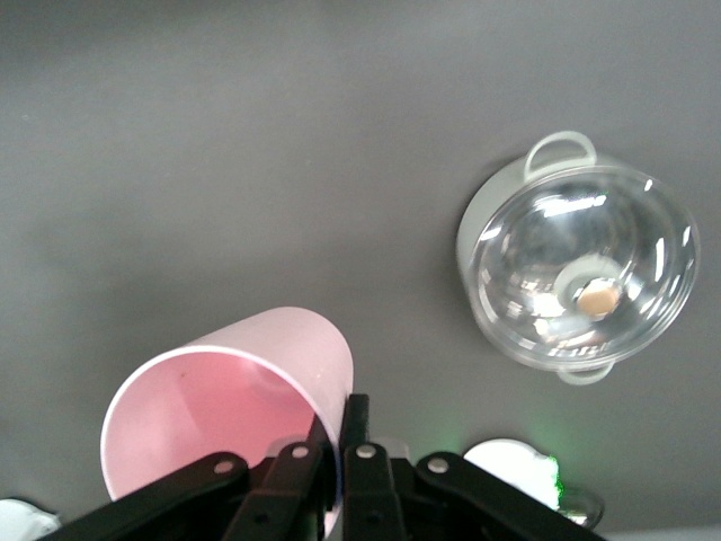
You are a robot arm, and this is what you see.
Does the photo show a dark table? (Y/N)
Y
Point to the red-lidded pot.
not in view
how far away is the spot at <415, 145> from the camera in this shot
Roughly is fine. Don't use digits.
fifty-six centimetres
